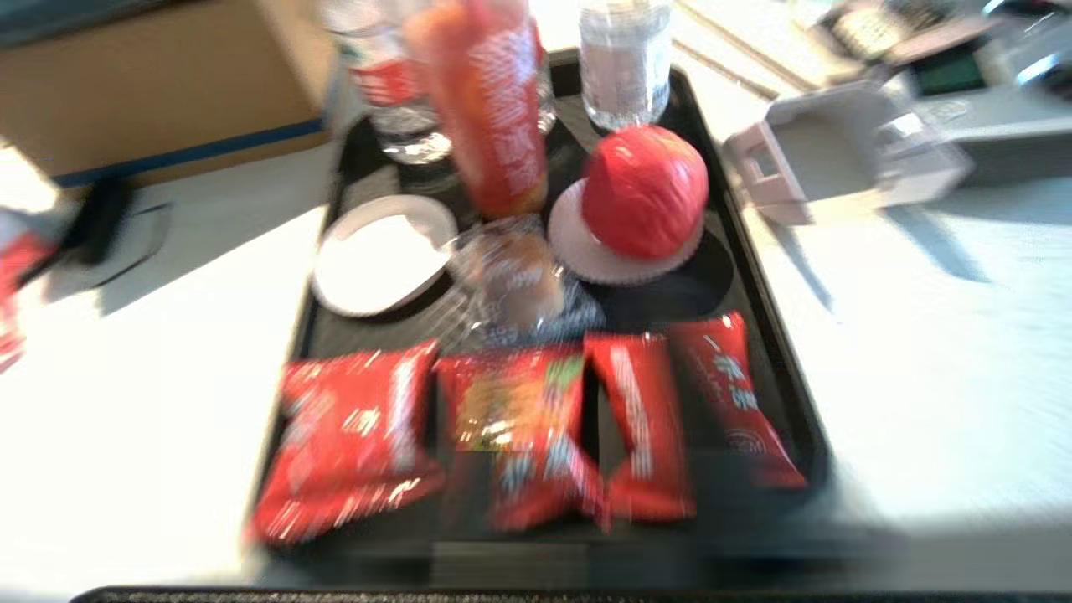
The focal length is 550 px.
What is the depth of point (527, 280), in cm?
32.4
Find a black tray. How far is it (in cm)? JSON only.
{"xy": [716, 286], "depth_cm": 34.5}
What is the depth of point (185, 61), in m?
0.461
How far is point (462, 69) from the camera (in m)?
0.293
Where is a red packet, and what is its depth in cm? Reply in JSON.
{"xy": [713, 342], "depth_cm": 30.6}
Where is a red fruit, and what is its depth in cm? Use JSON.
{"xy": [646, 189], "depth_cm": 30.0}
